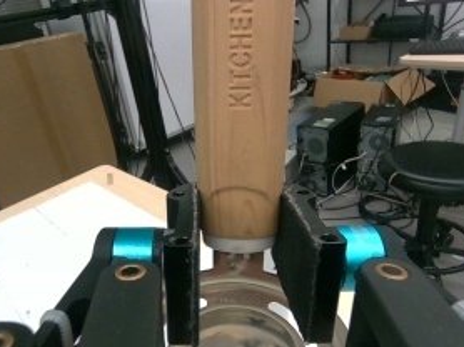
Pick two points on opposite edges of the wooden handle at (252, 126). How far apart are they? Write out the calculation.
Real size ~ 2.4 cm
Opposite edges: (196, 126), (286, 126)
Apparent size = 286 - 196 = 90 px
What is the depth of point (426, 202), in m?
1.127
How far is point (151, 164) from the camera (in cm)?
176.7
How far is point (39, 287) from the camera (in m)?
0.537
